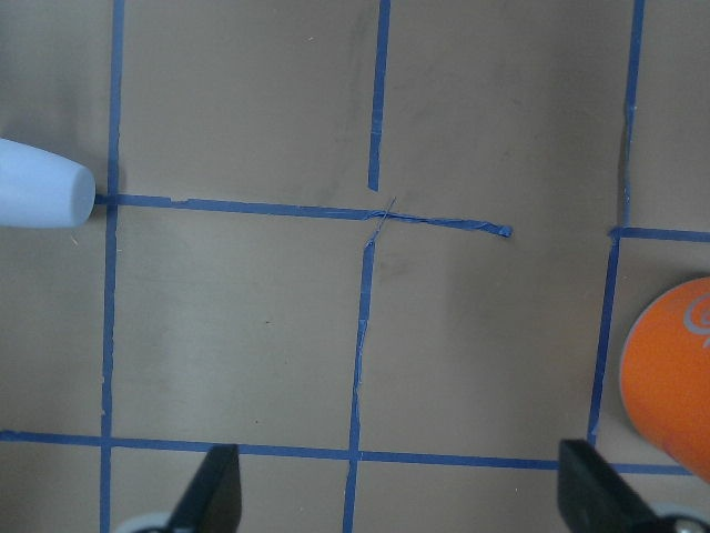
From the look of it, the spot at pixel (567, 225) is 49.5 cm from the camera.
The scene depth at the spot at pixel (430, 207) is 49.0 cm.
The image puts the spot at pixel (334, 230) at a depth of 49.1 cm.
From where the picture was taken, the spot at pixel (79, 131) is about 47.7 cm away.
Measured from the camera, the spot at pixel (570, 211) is 49.3 cm away.
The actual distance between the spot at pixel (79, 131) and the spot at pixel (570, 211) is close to 46.9 cm.
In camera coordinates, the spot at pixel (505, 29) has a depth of 47.3 cm.
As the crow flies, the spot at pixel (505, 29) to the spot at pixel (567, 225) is 19.2 cm.
